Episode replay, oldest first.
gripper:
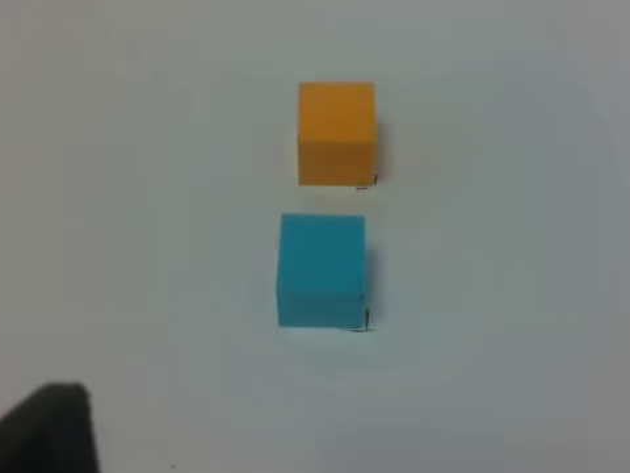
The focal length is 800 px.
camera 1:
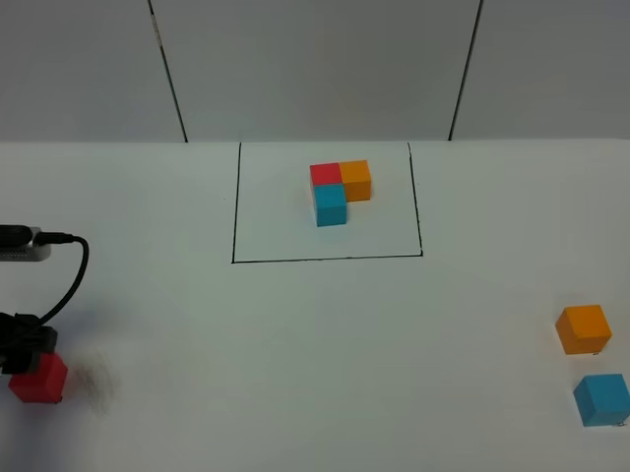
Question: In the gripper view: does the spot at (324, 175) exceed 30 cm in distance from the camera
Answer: Yes

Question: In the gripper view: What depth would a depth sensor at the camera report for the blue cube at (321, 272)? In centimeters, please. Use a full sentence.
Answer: The blue cube at (321, 272) is at a depth of 36.7 cm.

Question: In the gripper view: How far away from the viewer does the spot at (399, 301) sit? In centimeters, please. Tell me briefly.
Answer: The spot at (399, 301) is at a depth of 40.4 cm.

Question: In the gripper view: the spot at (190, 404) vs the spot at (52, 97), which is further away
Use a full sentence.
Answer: Of the two, the spot at (190, 404) and the spot at (52, 97), the farther is the spot at (52, 97).

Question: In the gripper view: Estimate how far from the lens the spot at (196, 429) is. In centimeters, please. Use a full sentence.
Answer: The camera's distance to the spot at (196, 429) comes out to 36.9 cm.

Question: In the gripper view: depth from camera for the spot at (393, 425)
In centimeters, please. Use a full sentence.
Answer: The photo places the spot at (393, 425) at a depth of 37.1 cm.

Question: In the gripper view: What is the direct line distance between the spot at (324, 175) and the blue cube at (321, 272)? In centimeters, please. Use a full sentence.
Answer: The distance of the spot at (324, 175) from the blue cube at (321, 272) is about 8.0 cm.

